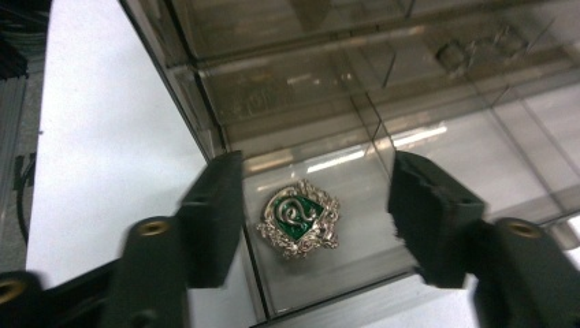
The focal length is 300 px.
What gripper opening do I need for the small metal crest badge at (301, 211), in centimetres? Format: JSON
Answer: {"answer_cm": 3.5}
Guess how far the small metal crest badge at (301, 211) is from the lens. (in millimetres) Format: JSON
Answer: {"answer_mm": 139}
